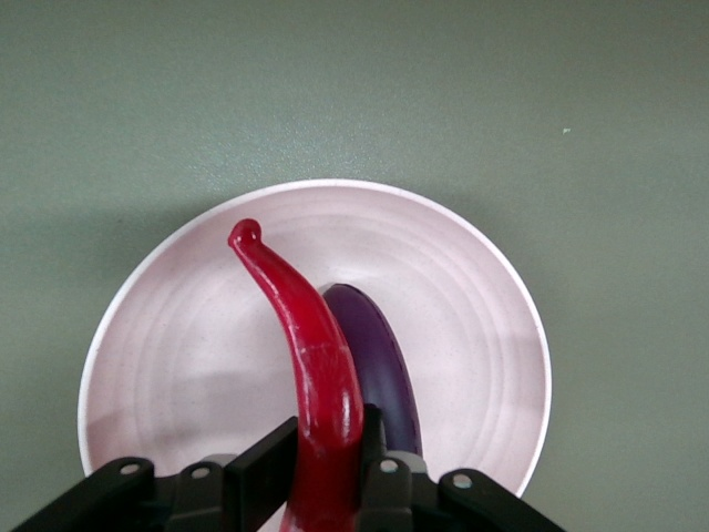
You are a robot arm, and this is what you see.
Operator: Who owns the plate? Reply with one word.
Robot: Unknown
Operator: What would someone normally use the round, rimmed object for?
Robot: It is a plate, normally used for serving or holding food.
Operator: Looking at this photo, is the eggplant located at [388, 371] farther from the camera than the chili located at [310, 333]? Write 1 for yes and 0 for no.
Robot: 1
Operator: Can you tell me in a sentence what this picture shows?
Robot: A black gripper is around a shiny red chili pepper above a pale pinkish plate that also has a dark purple eggplant on it, all on a grey-green surface.
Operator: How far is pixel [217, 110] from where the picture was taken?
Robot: ~18.2 cm
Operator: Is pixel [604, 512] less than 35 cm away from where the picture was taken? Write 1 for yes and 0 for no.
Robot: 1
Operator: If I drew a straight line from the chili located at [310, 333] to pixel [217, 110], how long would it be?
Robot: ~10.8 cm
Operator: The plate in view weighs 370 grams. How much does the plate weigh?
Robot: The plate weighs 370 grams.
